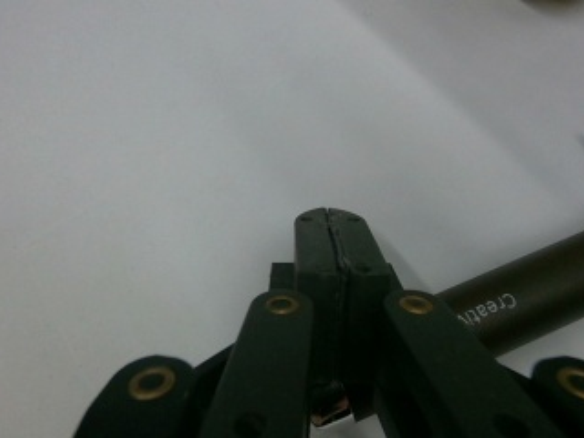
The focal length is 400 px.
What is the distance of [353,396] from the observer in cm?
8.0

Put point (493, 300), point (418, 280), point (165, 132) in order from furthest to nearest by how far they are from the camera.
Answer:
point (165, 132), point (418, 280), point (493, 300)

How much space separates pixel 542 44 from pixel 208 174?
0.401ft

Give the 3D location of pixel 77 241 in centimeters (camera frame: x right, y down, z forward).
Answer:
(-6.6, 0.7, 12.1)

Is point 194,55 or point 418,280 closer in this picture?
point 418,280

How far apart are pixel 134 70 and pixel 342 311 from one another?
11.6 centimetres

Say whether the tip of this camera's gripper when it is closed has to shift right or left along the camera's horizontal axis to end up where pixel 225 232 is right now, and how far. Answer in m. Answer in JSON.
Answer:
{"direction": "left", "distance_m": 0.029}

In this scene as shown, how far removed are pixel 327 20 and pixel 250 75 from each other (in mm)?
36

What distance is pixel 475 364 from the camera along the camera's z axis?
0.183 feet

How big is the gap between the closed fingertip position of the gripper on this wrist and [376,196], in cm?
2.4

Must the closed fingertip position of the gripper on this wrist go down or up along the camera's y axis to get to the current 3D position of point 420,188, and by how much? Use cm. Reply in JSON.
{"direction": "up", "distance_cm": 1.8}

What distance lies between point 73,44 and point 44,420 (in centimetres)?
12.7

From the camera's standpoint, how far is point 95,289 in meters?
0.116

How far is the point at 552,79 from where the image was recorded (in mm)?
131

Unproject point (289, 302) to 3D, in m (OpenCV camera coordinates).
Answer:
(0.000, 0.015, 0.072)

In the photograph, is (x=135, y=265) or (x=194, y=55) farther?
(x=194, y=55)

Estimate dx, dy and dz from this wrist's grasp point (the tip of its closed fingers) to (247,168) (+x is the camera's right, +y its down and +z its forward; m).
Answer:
(-0.023, -0.024, 0.014)

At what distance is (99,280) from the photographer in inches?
4.60

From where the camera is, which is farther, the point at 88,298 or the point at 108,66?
the point at 108,66

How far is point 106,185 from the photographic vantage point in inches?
4.99

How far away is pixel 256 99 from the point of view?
134 millimetres

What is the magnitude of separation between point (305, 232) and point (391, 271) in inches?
0.80

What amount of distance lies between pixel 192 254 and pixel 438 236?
73mm

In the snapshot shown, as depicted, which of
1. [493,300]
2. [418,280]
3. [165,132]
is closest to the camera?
[493,300]

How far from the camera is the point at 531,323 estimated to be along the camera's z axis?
0.273 ft

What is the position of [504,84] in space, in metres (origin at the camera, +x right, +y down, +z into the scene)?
(0.071, -0.045, 0.131)

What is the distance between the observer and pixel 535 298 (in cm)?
8.3
